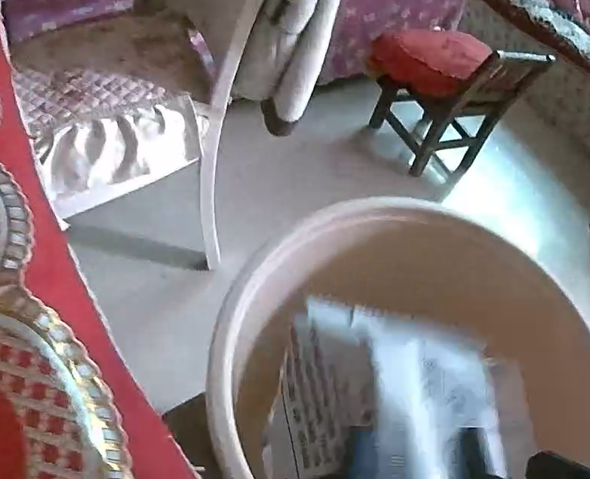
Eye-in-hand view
Give me the range from the camera to the spot at (109, 81). No need to be exact. It's roughly 27in from the lens.
Quick check: how far is the spot at (266, 179) from the spot at (532, 16)? No need to be exact. My estimate is 58in.
For this image, determine the depth of the spot at (266, 179). No need to be exact. It's roughly 50in from the lens.
Has the spot at (532, 16) got more than 50in of space between it and the camera? Return a boolean. True
Report the depth value at the spot at (239, 284). No need to be exact. 10in or so.
